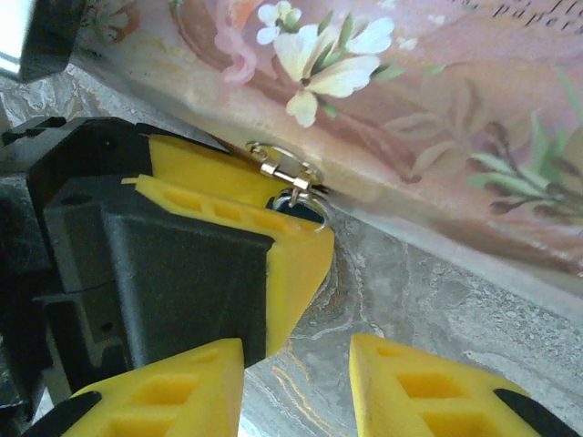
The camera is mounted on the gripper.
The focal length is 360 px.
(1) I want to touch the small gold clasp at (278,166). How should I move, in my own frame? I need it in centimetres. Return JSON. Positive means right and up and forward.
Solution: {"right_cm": -0.5, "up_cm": 4.2, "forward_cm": 3.1}
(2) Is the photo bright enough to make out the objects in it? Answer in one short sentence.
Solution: Yes, the scene is lit well enough to make out the objects clearly.
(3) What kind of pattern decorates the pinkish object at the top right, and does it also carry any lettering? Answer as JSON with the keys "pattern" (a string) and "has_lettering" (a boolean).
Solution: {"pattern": "floral", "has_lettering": true}
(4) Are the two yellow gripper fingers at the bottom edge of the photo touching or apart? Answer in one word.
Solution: Apart
